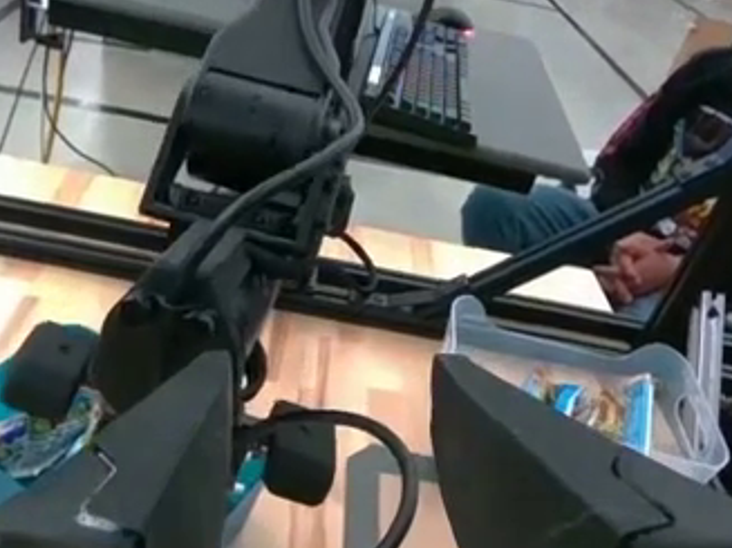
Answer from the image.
distance from camera to the spot at pixel (x=101, y=486): 0.064 metres
farther-by the spot at pixel (x=643, y=110) vs the spot at pixel (x=721, y=540): 1.354 metres
the spot at pixel (x=704, y=271) distance from viewpoint: 0.671 metres
